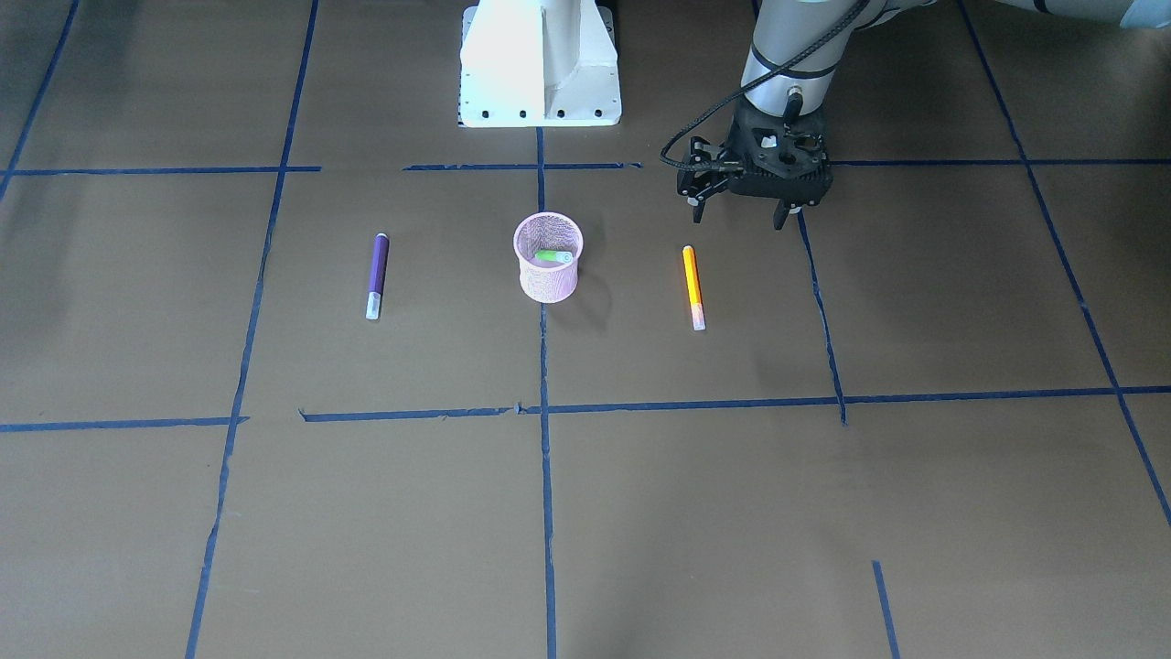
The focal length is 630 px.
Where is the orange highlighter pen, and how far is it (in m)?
(693, 282), 0.916 m
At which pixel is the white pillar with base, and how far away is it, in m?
(524, 63), 1.009 m
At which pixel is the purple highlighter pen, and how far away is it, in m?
(381, 246), 0.918 m
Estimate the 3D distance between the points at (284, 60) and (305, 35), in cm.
6.3
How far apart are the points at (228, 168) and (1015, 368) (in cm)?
119.2
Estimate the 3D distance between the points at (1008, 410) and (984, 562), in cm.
21.3
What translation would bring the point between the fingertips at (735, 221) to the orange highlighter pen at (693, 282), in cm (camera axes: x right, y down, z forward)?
-1.5, 5.4, 19.4
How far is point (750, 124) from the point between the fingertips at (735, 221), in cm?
17.5
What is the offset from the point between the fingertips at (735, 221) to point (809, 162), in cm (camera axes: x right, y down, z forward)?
1.8, -1.6, -18.7
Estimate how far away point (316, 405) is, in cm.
82.3
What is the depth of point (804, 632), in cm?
74.0
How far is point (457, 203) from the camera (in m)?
0.965
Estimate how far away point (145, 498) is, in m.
0.768
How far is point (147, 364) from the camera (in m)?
0.837
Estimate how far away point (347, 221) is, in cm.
93.7
